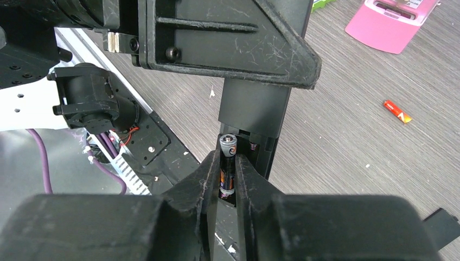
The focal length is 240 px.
Input: Which way, and how far, should the hand shift sideways to be centered on the small dark battery at column 227, row 140?
Output: Right by 1mm.
Input: From the camera, how far is the small dark battery at column 227, row 140?
Output: 137mm.
